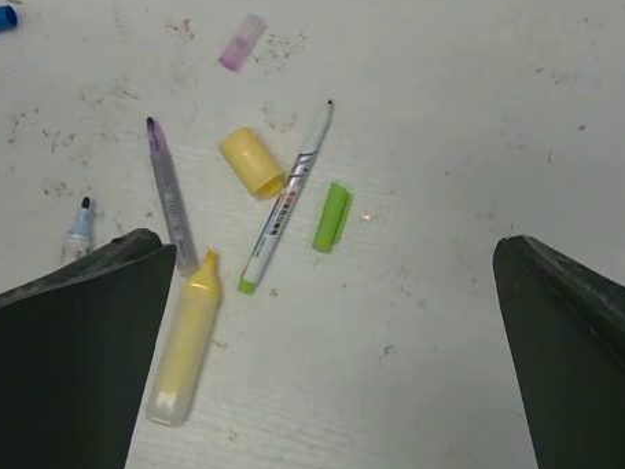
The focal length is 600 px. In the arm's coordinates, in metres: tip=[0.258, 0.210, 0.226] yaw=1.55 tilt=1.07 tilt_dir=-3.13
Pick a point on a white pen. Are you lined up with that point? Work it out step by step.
White pen: at (279, 215)
Where the gripper would land if lowered straight down: (356, 266)
Offset right in the picture ≈ -0.047 m
Offset up in the picture ≈ 0.031 m
Picture right, in the arm's axes = (cos(yaw), sin(yaw)) = (cos(1.55), sin(1.55)) = (0.021, 1.000)
Picture up, in the arm's axes = (-sin(yaw), cos(yaw)) = (-1.000, 0.021)
Move = offset right * picture right + offset up * picture up = -0.047 * (0.021, 1.000) + 0.031 * (-1.000, 0.021) = (-0.032, -0.046) m
Goal = tip + move = (0.258, 0.210) + (-0.032, -0.046) = (0.226, 0.164) m
Length of the move = sqrt((-0.032)^2 + (-0.046)^2) = 0.056 m
Lined up (within 0.02 m)? 0.056 >= 0.02, so no
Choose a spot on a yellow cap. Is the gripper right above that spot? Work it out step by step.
Yellow cap: at (242, 149)
Where the gripper would land if lowered straight down: (356, 266)
Offset right in the picture ≈ -0.069 m
Offset up in the picture ≈ 0.071 m
Picture right, in the arm's axes = (cos(yaw), sin(yaw)) = (cos(1.55), sin(1.55)) = (0.021, 1.000)
Picture up, in the arm's axes = (-sin(yaw), cos(yaw)) = (-1.000, 0.021)
Move = offset right * picture right + offset up * picture up = -0.069 * (0.021, 1.000) + 0.071 * (-1.000, 0.021) = (-0.072, -0.068) m
Goal = tip + move = (0.258, 0.210) + (-0.072, -0.068) = (0.186, 0.142) m
Length of the move = sqrt((-0.072)^2 + (-0.068)^2) = 0.099 m
Lined up (within 0.02 m)? 0.099 >= 0.02, so no
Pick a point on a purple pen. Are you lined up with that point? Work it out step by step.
Purple pen: at (158, 149)
Where the gripper would land if lowered straight down: (356, 266)
Offset right in the picture ≈ -0.127 m
Offset up in the picture ≈ 0.073 m
Picture right, in the arm's axes = (cos(yaw), sin(yaw)) = (cos(1.55), sin(1.55)) = (0.021, 1.000)
Picture up, in the arm's axes = (-sin(yaw), cos(yaw)) = (-1.000, 0.021)
Move = offset right * picture right + offset up * picture up = -0.127 * (0.021, 1.000) + 0.073 * (-1.000, 0.021) = (-0.076, -0.125) m
Goal = tip + move = (0.258, 0.210) + (-0.076, -0.125) = (0.182, 0.085) m
Length of the move = sqrt((-0.076)^2 + (-0.125)^2) = 0.146 m
Lined up (within 0.02 m)? 0.146 >= 0.02, so no
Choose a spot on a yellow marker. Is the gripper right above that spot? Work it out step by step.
Yellow marker: at (173, 385)
Where the gripper would land if lowered straight down: (356, 266)
Offset right in the picture ≈ -0.107 m
Offset up in the picture ≈ -0.070 m
Picture right, in the arm's axes = (cos(yaw), sin(yaw)) = (cos(1.55), sin(1.55)) = (0.021, 1.000)
Picture up, in the arm's axes = (-sin(yaw), cos(yaw)) = (-1.000, 0.021)
Move = offset right * picture right + offset up * picture up = -0.107 * (0.021, 1.000) + (-0.070) * (-1.000, 0.021) = (0.068, -0.108) m
Goal = tip + move = (0.258, 0.210) + (0.068, -0.108) = (0.326, 0.102) m
Length of the move = sqrt(0.068^2 + (-0.108)^2) = 0.128 m
Lined up (within 0.02 m)? 0.128 >= 0.02, so no
